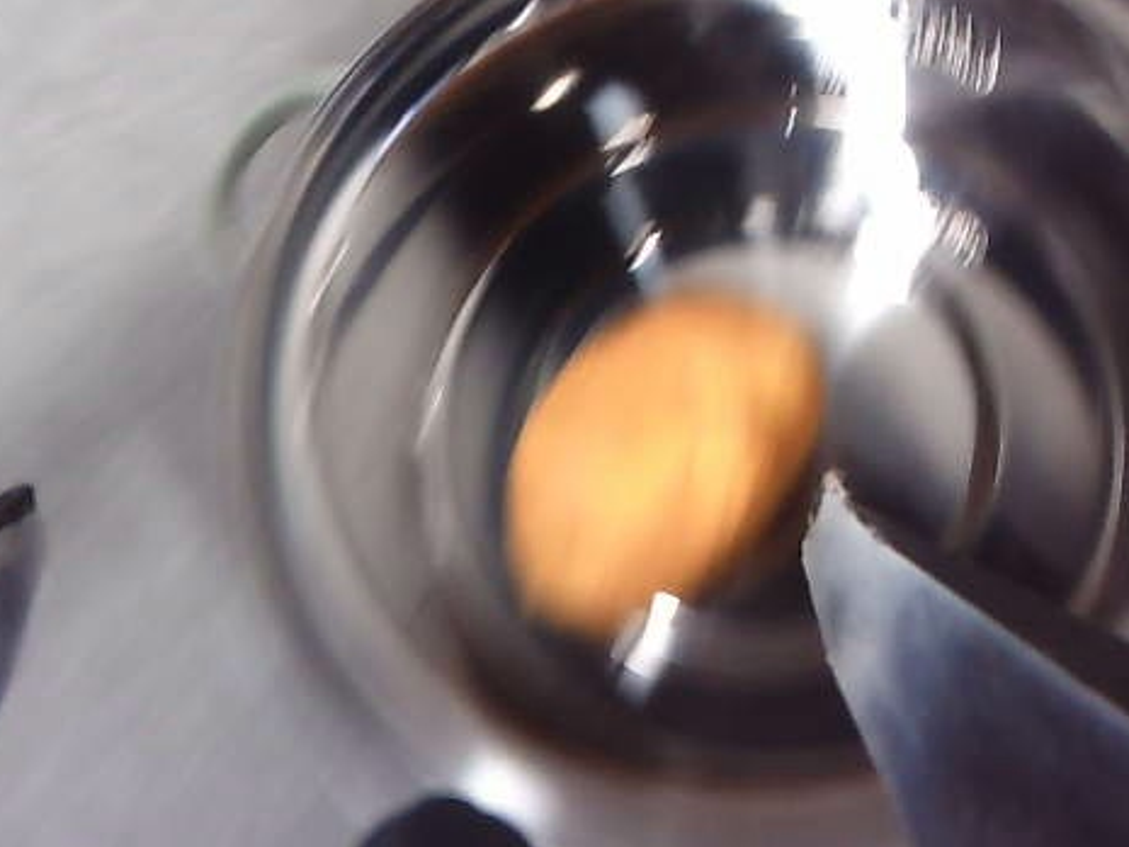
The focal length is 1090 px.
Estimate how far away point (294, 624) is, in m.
0.25
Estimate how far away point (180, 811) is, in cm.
38.2
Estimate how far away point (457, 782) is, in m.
0.23
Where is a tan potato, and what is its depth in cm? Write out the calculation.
Position in the image: (661, 452)
Endpoints: (546, 621), (758, 304)
Size in the image = √((758 − 546)² + (621 − 304)²) = 381 px
Actual size ≈ 9.5 cm
Depth = focal length × actual size / size in the image = 1090 × 9.5 / 381 = 27.2 cm
